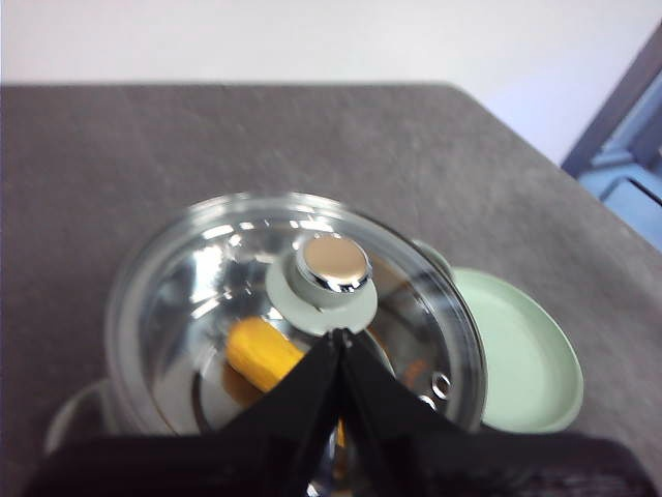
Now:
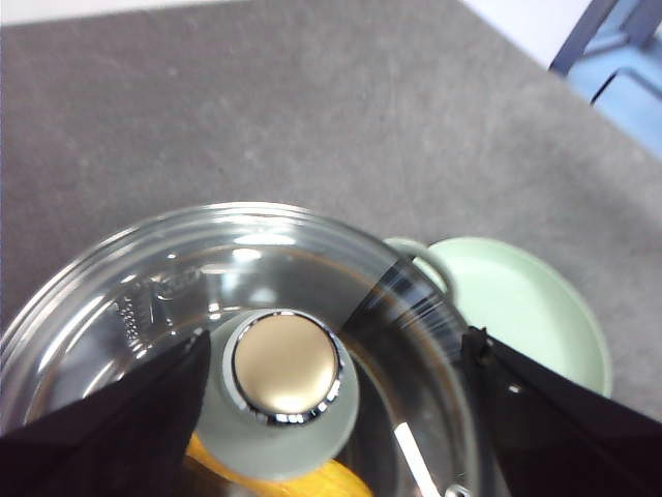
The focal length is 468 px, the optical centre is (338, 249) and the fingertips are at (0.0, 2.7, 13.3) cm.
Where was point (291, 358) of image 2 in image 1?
[337, 259]
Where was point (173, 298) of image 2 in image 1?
[238, 265]
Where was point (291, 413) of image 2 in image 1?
[336, 283]
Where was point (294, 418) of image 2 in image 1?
[338, 287]
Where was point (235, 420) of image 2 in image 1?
[295, 298]
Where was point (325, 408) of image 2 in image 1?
[357, 287]
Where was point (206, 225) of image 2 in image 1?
[271, 207]
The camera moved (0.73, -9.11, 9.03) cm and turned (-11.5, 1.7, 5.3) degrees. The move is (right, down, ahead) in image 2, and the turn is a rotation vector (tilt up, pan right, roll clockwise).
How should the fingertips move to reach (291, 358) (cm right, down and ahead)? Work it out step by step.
Match in image 1: (337, 259)
Lens distortion: small
With the camera's turn undone = (337, 259) rotated by (11.5, -1.7, -5.3) degrees = (319, 165)
Parallax in y = 165 − 358 = -193 px
Pixels from centre = 165 − 249 = -84 px
Depth = (focal length × move down − pixels from centre × move ahead) / parallax = (468 × (-9.11) − (-84) × 9.03) / (-193) = (-4263.48 − (-758.52)) / (-193) = -3504.96 / (-193) = 18.2 cm
Right of the camera = (x − centre x) × depth / focal length = (291 − 338) × 18.2 / 468 = -1.8 cm
Down from the camera = (y − centre y) × depth / focal length = (358 − 249) × 18.2 / 468 = 4.2 cm
Offset = (right, down, depth) − fingertips = (-1.8, 4.2, 18.2) − (0.0, 2.7, 13.3) = (-1.8, 1.5, 4.9) cm
Between the fingers? no
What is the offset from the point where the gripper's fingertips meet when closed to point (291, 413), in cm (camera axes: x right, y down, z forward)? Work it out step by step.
Match in image 1: (336, 283)
Lens distortion: small
With the camera's turn undone = (336, 283) rotated by (11.5, -1.7, -5.3) degrees = (321, 189)
Parallax in y = 189 − 413 = -224 px
Pixels from centre = 189 − 249 = -60 px
Depth = (focal length × move down − pixels from centre × move ahead) / parallax = (468 × (-9.11) − (-60) × 9.03) / (-224) = (-4263.48 − (-541.8)) / (-224) = -3721.68 / (-224) = 16.6 cm
Right of the camera = (x − centre x) × depth / focal length = (291 − 338) × 16.6 / 468 = -1.7 cm
Down from the camera = (y − centre y) × depth / focal length = (413 − 249) × 16.6 / 468 = 5.8 cm
Offset = (right, down, depth) − fingertips = (-1.7, 5.8, 16.6) − (0.0, 2.7, 13.3) = (-1.7, 3.1, 3.3) cm
Between the fingers? no
